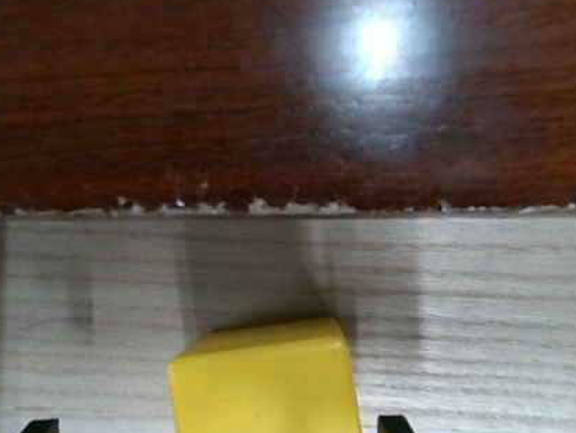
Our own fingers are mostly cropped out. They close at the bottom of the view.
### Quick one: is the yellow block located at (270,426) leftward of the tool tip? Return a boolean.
false

